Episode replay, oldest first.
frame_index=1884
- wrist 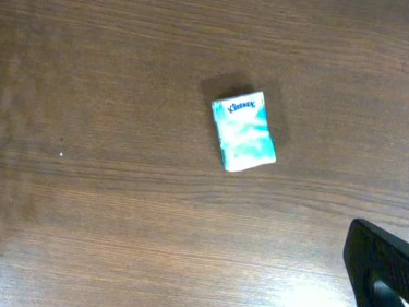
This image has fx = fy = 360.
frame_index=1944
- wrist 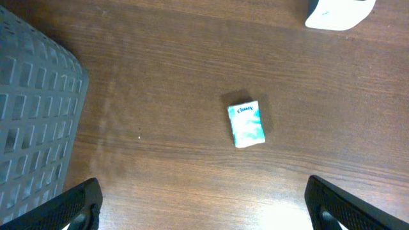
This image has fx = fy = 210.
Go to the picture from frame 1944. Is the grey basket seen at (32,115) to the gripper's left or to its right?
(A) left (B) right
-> A
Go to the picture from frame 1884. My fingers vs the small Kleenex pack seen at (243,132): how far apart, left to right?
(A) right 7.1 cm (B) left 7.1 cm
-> A
